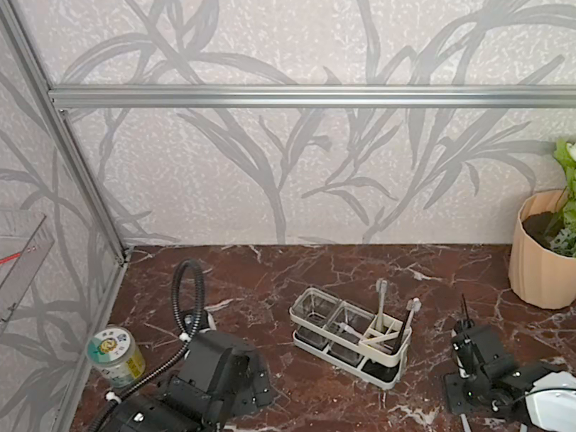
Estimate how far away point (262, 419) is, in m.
0.956
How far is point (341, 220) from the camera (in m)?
1.214
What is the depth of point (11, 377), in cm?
89.0
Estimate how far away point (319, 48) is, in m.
0.918
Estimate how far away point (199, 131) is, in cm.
103.9
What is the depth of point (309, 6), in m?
0.863
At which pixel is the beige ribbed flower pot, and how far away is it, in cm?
(542, 275), 102.5 cm
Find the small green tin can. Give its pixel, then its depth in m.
(113, 353), 0.951 m
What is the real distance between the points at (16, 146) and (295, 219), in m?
0.555
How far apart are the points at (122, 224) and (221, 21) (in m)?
0.542
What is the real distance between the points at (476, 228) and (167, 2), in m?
0.782
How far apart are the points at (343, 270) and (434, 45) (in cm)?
49.6
